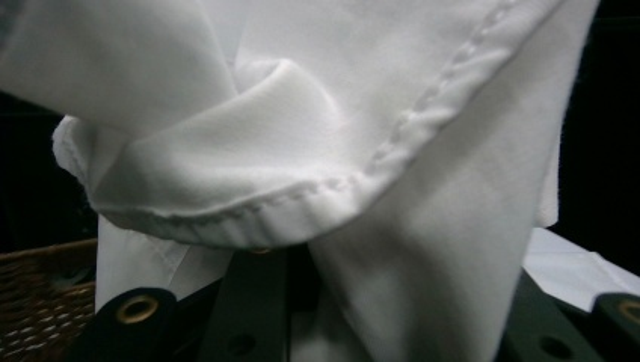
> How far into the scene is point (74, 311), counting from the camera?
33.0 cm
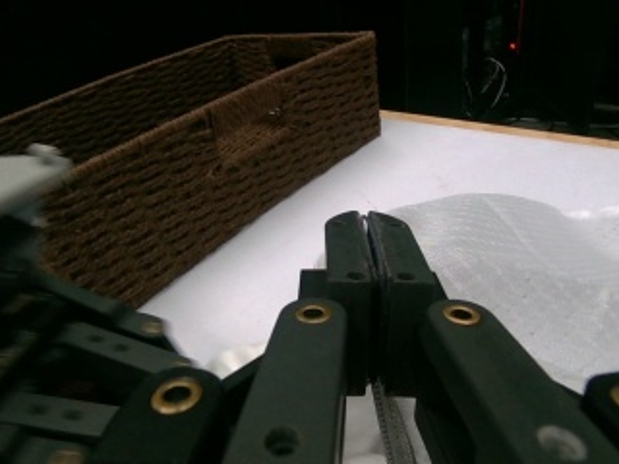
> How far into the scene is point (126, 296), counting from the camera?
33.1 cm
